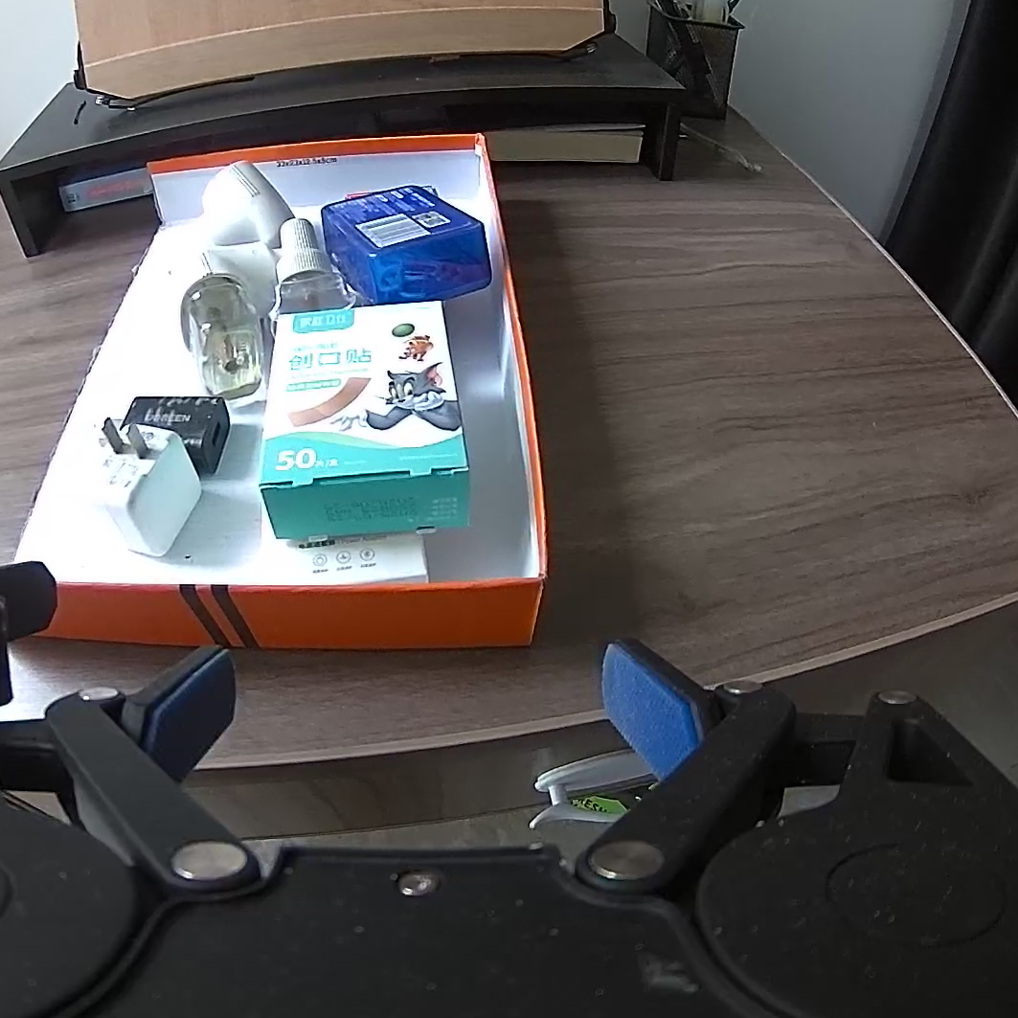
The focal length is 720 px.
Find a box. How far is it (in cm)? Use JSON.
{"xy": [363, 410], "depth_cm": 25.0}
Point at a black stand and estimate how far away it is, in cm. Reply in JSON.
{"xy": [607, 81], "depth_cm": 42.3}
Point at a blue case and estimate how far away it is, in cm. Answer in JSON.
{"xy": [400, 245], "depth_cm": 30.6}
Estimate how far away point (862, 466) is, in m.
0.30
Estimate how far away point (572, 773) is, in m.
0.25
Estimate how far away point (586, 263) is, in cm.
40.8
